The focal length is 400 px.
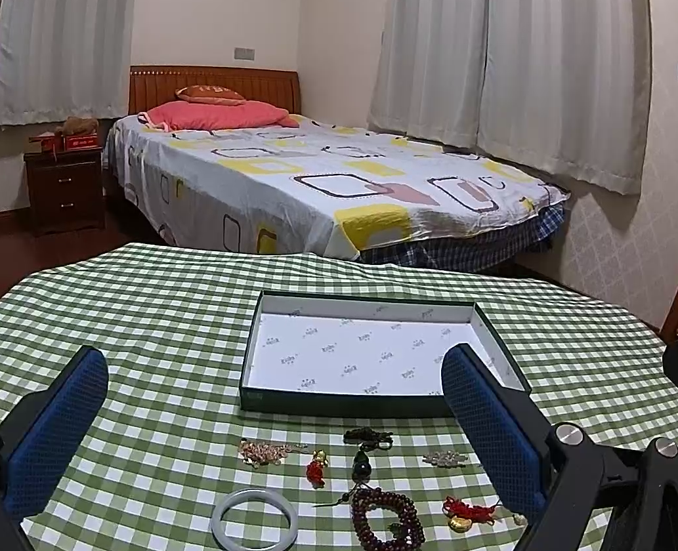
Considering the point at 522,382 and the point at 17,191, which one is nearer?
the point at 522,382

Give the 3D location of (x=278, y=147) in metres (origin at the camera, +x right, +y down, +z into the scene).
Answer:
(-0.240, -0.523, 1.580)

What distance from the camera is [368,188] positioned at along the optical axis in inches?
41.81

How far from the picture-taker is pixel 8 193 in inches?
71.55

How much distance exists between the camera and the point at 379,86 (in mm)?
2292

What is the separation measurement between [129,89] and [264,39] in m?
1.14

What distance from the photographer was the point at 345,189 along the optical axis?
1.02m

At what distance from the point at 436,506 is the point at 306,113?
306.8cm

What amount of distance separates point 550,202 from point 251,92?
2187 millimetres

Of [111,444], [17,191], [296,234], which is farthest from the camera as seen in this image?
[17,191]

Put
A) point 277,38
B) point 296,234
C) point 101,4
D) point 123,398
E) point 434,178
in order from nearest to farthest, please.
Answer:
1. point 123,398
2. point 296,234
3. point 434,178
4. point 101,4
5. point 277,38

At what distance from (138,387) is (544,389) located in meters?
0.50

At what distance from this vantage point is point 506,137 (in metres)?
1.81

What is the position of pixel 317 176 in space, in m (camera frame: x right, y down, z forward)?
(-0.058, -0.280, 1.120)

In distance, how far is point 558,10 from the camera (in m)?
1.35

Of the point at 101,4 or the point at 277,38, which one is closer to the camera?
the point at 101,4

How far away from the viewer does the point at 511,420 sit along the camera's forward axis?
84mm

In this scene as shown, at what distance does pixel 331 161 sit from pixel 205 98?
1298 mm

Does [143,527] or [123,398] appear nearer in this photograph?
[143,527]

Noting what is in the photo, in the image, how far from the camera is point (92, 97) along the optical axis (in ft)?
6.30

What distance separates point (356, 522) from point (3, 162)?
8.524 ft

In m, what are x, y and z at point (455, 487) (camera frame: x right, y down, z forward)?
(0.117, 0.201, 0.336)

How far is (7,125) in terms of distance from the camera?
5.236 ft
